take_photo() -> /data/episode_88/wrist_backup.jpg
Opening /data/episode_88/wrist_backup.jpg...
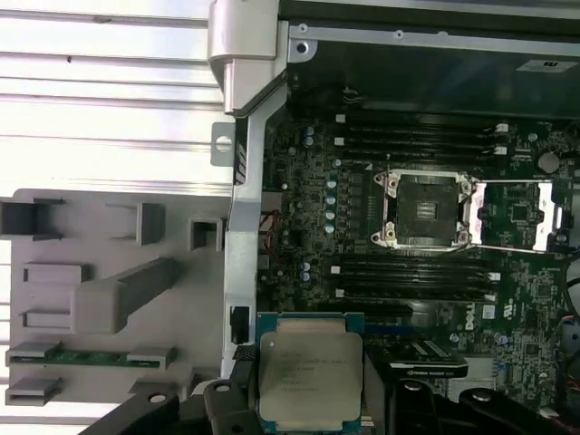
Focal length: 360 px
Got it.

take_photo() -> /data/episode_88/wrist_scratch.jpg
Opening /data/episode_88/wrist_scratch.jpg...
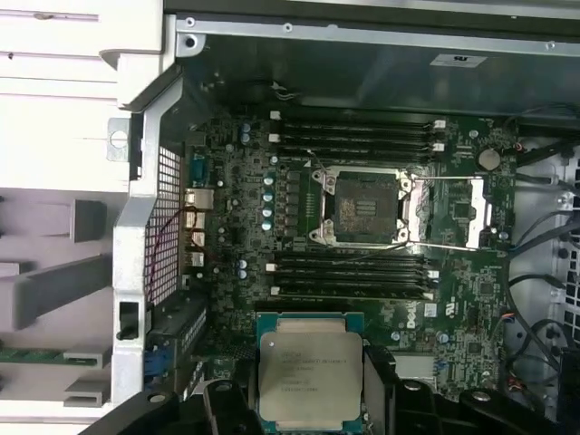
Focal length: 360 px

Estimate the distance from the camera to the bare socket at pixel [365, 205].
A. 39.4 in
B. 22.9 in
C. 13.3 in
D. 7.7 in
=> C
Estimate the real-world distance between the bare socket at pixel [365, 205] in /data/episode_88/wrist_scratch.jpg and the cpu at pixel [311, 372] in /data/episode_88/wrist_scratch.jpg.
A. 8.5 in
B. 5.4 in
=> A
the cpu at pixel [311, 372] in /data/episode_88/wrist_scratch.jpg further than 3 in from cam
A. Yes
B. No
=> A
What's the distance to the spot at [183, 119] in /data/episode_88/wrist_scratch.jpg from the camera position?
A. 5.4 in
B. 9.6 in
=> B
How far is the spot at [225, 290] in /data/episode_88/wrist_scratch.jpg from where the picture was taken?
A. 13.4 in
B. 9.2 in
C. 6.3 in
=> A
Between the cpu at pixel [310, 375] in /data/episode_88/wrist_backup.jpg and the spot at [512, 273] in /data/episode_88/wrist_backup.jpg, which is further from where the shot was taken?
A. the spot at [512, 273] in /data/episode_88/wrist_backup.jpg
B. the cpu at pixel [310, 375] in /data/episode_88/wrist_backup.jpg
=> A
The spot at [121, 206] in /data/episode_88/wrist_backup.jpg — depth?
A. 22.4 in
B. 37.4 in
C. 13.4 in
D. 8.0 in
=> C
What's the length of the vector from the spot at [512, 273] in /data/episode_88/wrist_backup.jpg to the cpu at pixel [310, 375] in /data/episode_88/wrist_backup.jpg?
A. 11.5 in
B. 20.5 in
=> A
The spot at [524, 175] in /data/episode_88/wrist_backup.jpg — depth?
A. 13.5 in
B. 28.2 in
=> A
